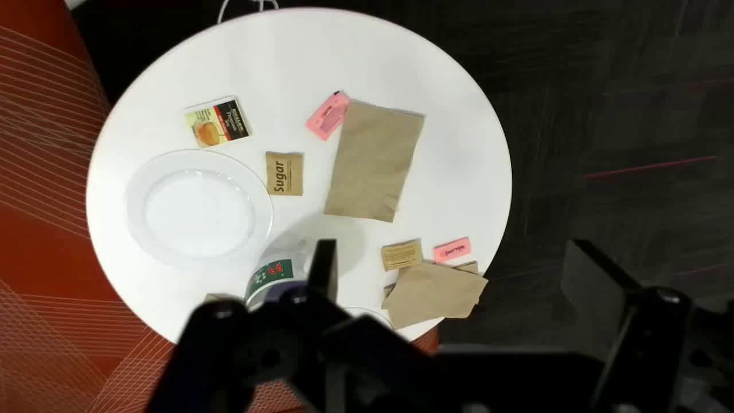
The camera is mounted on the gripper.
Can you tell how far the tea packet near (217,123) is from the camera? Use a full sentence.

Relative to the camera, the tea packet near (217,123) sits at a depth of 51.3 centimeters.

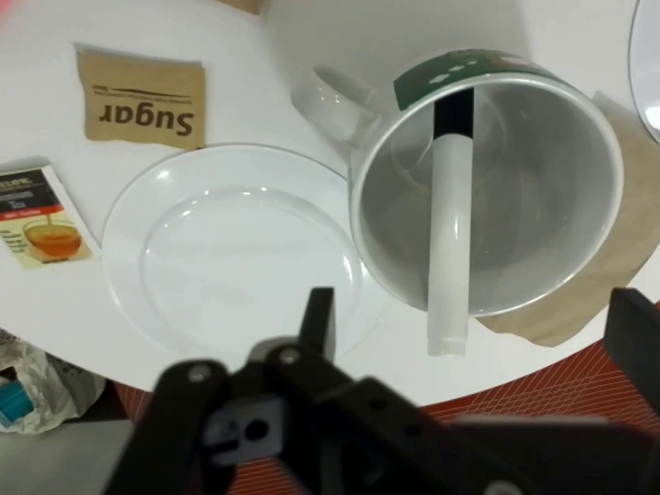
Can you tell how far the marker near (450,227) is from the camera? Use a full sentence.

Relative to the camera, the marker near (450,227) sits at a depth of 21.3 centimeters.

